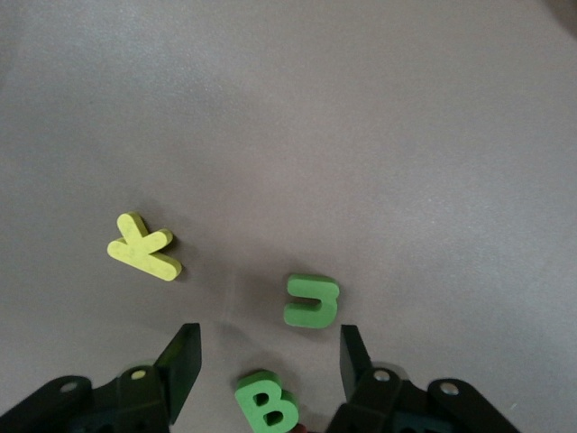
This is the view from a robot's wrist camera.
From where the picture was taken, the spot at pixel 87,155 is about 0.159 m away.
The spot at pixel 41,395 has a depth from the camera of 0.101 m.
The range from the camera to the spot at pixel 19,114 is 0.157 m.
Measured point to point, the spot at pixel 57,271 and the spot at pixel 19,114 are 0.074 m apart.
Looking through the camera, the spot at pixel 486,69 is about 0.152 m away.
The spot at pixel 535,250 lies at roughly 0.164 m from the camera.
